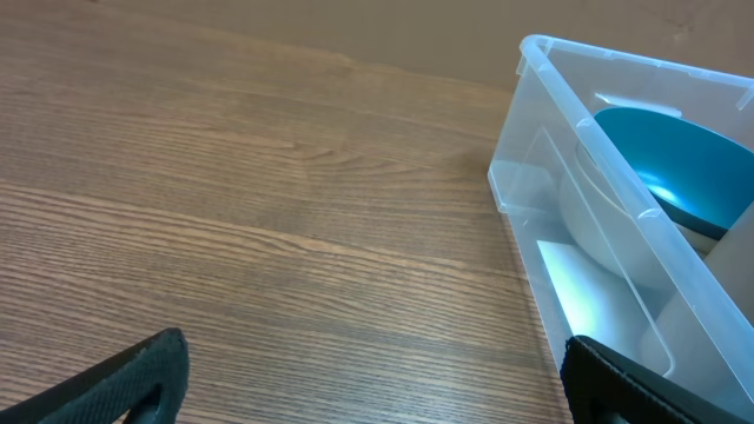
Question: How far should the hand move laterally to line up with the blue bowl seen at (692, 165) in inches? Answer in a sentence.
Answer: Measured left/right from the fingertips, the blue bowl sits 11.7in right.

Question: In this picture, how far from the camera is the blue bowl in inches? Answer in a sentence.
Answer: The distance between the lens and the blue bowl is 14.1in.

